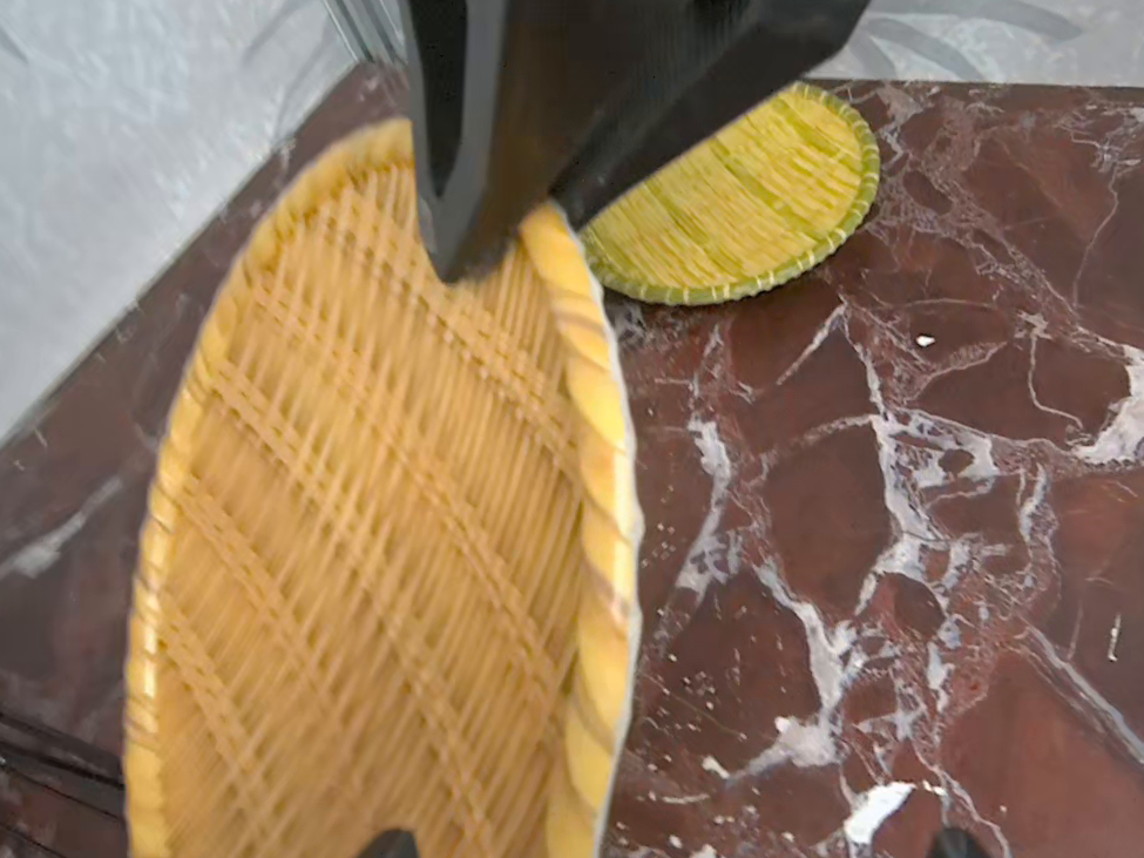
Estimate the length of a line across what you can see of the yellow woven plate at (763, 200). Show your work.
Physical size ≈ 16.7 cm
Edge pixels: (624, 293), (869, 130)
Size in pixels = √((869 − 624)² + (293 − 130)²) = 294 px
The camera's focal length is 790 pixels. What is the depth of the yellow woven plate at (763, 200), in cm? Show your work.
Distance = focal length × physical size / size in pixels = 790 × 16.7 / 294 = 44.9 cm
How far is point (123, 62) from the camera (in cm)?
55.8
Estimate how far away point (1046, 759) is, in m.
0.273
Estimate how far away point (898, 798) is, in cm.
27.6
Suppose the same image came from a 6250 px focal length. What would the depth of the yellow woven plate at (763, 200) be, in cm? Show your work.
Distance = focal length × physical size / size in pixels = 6250 × 16.7 / 294 = 355.0 cm
